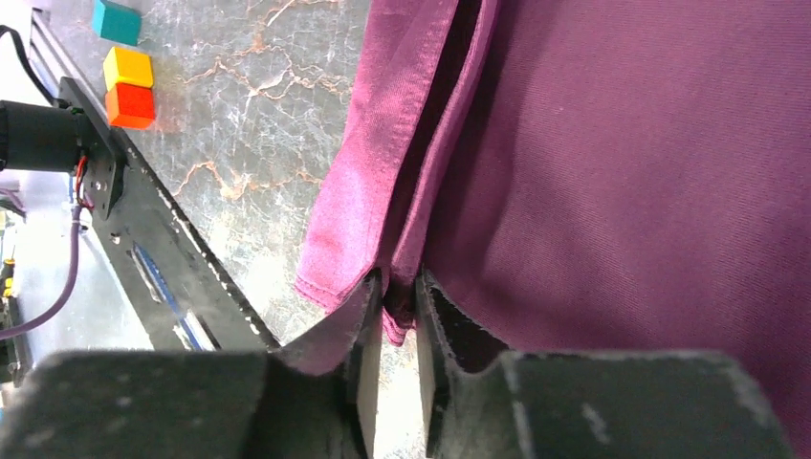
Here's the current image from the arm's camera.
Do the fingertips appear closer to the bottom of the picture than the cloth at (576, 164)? yes
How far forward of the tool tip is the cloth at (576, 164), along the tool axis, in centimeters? 1.5 cm
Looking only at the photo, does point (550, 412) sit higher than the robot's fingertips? no
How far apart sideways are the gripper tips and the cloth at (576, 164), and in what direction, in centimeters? right by 5.5 cm
